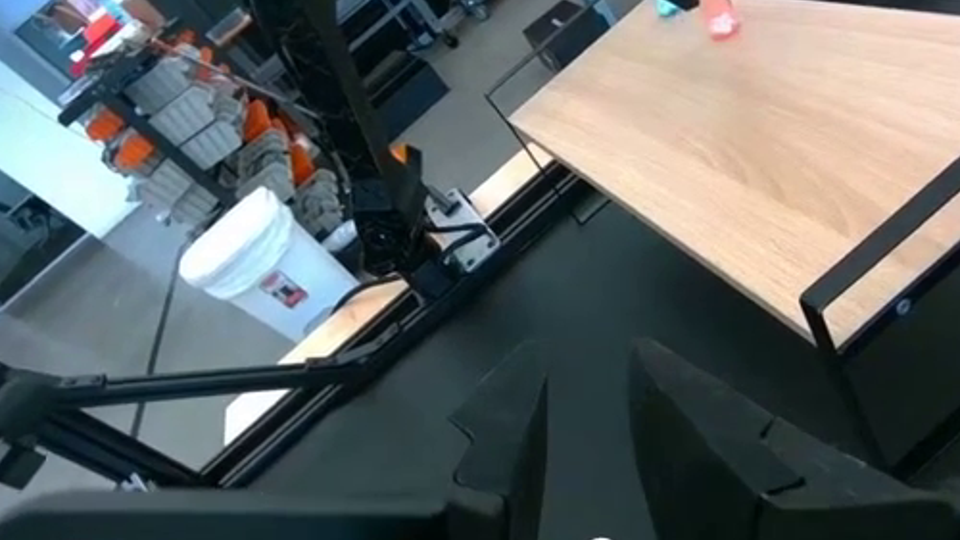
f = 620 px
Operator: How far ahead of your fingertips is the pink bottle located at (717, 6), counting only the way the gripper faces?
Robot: Still 15.6 inches.
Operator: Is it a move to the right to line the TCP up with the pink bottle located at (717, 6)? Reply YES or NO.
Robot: YES.
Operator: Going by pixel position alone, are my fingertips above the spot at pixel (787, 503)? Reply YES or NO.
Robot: YES.
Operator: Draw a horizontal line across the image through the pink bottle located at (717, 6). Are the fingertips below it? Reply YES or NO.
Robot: YES.
